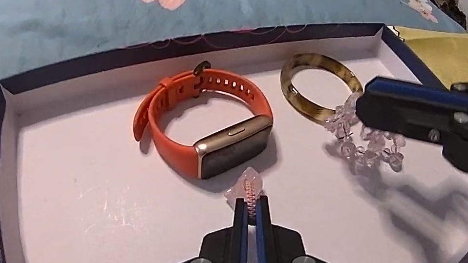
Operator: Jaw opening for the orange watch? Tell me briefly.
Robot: Looks like 65mm.
